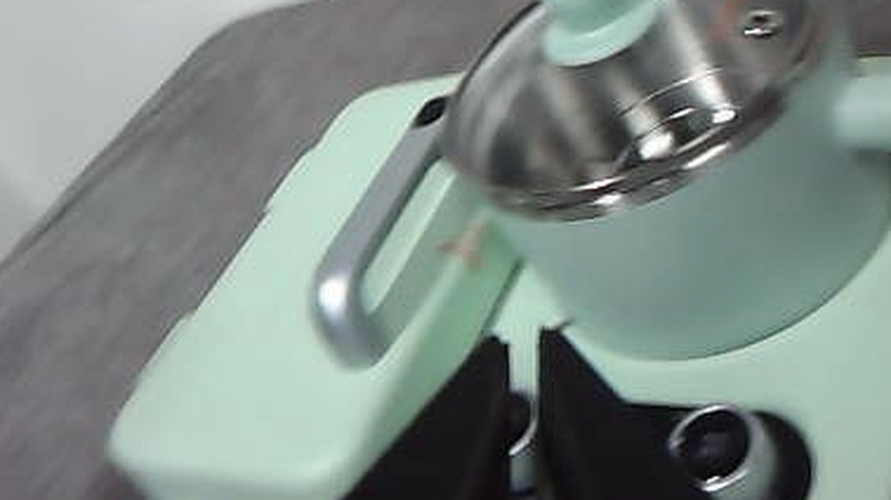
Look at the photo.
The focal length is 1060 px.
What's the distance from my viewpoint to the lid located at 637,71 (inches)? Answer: around 16 inches
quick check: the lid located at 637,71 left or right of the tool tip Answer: right
